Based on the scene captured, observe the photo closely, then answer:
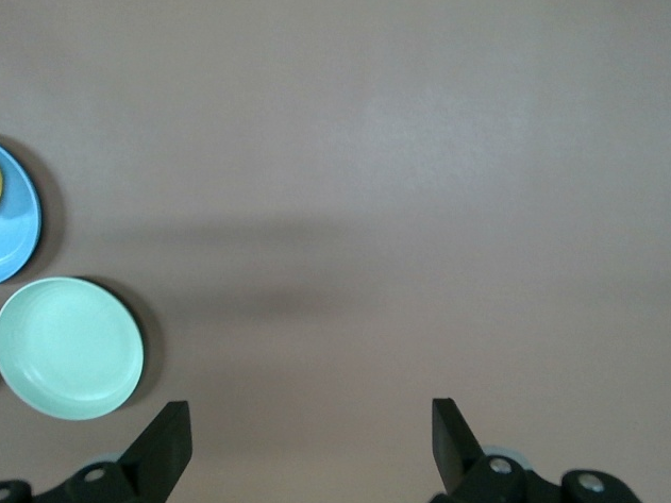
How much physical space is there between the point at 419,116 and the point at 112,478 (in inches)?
18.63

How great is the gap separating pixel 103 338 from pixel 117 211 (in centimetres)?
17.7

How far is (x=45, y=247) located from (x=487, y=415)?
638mm

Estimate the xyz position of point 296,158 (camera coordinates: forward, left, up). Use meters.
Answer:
(0.508, 0.048, 0.114)

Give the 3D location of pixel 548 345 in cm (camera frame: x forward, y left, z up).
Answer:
(53.7, -28.1, -12.4)

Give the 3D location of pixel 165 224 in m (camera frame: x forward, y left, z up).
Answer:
(0.532, 0.219, 0.034)

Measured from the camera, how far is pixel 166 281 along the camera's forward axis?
1.791ft

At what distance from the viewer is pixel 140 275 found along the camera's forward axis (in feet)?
1.793

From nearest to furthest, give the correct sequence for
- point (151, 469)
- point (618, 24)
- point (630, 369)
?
point (151, 469)
point (618, 24)
point (630, 369)

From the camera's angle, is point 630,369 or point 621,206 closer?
point 621,206

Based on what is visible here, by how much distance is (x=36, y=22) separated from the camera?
1.618ft

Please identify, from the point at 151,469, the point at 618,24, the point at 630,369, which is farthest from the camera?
the point at 630,369

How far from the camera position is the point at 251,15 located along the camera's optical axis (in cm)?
48.0

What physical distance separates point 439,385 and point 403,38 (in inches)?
17.36

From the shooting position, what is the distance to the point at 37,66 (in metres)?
0.502

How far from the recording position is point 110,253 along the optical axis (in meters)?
0.543

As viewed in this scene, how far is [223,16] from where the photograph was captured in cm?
48.2

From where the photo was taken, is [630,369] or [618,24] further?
[630,369]

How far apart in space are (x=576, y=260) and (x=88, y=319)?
646 mm

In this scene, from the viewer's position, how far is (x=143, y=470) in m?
0.114

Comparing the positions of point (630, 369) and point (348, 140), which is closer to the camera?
point (348, 140)

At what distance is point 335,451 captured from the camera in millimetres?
582

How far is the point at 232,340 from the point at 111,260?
0.631ft
